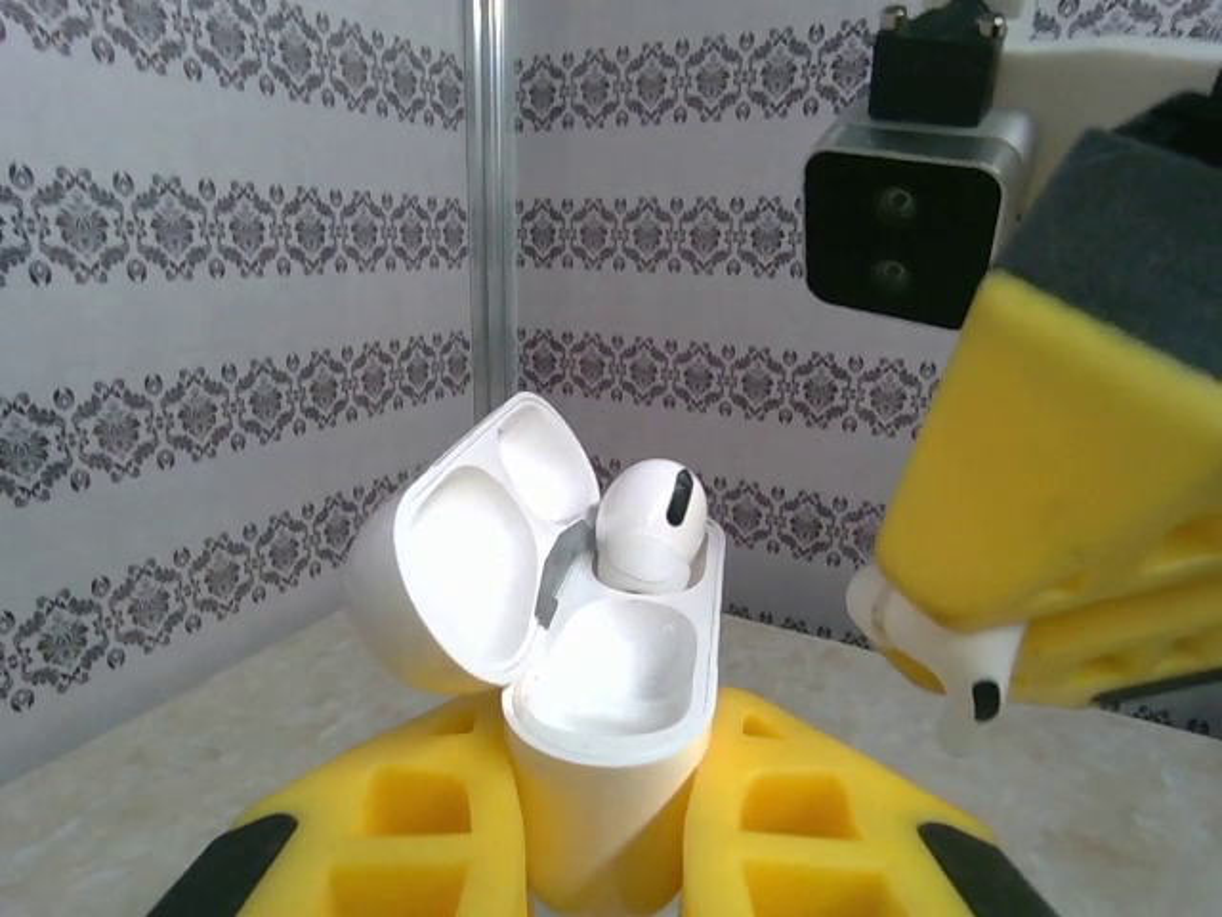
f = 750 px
Compute the position of the seated earbud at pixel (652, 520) relative to the camera in cm. Axis convention: x right, y down, z forward.
=> 0.7, 0.7, 9.8
